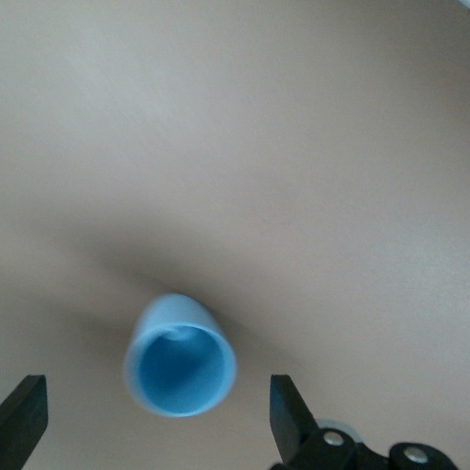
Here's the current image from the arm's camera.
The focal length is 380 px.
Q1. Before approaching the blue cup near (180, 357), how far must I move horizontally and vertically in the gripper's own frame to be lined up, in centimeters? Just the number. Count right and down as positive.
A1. [0.7, 7.1]

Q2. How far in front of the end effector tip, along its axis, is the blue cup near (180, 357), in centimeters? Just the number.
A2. 19.9

